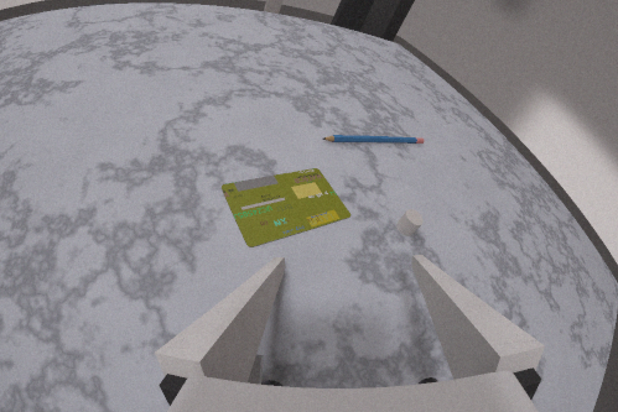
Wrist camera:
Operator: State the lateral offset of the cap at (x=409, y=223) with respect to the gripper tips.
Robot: 4.8 centimeters right
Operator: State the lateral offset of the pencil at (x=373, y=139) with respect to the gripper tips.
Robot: 2.8 centimeters right
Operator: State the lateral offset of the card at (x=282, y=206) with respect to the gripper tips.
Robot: 4.6 centimeters left
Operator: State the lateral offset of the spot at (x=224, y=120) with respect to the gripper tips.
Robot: 11.0 centimeters left
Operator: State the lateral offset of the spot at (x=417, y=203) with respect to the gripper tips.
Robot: 6.7 centimeters right
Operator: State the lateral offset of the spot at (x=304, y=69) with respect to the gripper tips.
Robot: 6.0 centimeters left
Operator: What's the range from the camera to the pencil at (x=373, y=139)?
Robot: about 30.7 centimeters
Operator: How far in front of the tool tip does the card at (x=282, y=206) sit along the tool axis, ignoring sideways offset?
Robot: about 4.2 centimeters
